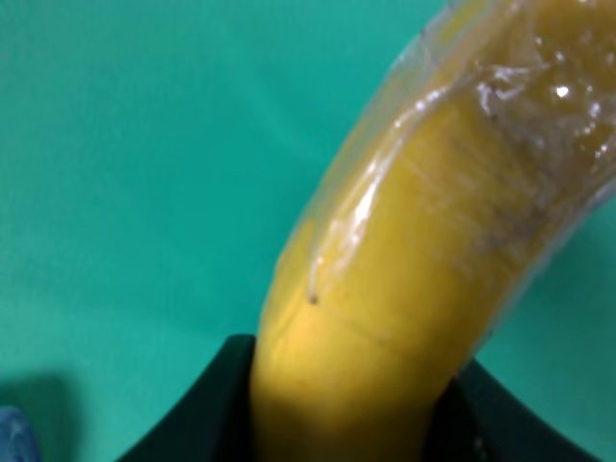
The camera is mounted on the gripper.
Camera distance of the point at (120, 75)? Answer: 34 centimetres
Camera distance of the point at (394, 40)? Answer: 35 centimetres
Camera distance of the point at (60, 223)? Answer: 33 centimetres
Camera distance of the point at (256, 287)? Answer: 33 centimetres
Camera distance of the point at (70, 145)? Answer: 33 centimetres
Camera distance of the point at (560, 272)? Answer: 33 centimetres
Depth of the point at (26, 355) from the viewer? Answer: 31 centimetres
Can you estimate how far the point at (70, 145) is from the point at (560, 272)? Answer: 29 centimetres
